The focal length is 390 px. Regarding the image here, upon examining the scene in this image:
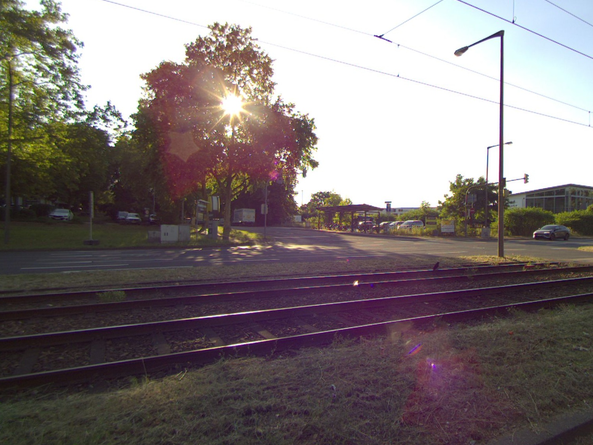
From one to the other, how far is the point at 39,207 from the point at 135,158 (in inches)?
723

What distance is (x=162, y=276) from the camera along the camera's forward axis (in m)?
9.85

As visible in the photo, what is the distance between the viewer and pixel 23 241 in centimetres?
2377

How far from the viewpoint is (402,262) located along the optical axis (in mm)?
13286

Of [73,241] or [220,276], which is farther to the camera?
[73,241]

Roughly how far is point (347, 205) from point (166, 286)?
151 feet

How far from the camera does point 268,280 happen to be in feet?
32.7

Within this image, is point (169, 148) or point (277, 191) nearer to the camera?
point (169, 148)

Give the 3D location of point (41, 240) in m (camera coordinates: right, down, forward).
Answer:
(-15.58, 1.05, 24.86)

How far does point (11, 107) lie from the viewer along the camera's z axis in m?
24.3

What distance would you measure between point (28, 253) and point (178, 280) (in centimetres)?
1290

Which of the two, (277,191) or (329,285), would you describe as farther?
(277,191)

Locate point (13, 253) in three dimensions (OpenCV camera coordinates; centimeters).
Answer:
(-1273, 134, 1837)

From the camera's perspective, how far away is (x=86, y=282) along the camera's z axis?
8.93 m

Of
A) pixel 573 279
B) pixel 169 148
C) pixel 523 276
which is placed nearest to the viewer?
pixel 573 279

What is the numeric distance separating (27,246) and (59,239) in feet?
10.1

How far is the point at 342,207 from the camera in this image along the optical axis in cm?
5798

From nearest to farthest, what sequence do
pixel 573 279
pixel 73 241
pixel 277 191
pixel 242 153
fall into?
pixel 573 279
pixel 73 241
pixel 242 153
pixel 277 191

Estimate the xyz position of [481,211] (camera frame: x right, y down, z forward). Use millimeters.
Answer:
(23839, -1386, 48530)

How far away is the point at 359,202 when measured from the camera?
4981 cm

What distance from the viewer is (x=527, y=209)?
48.6 m

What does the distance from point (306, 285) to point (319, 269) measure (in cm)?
285

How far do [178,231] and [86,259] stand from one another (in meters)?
12.5
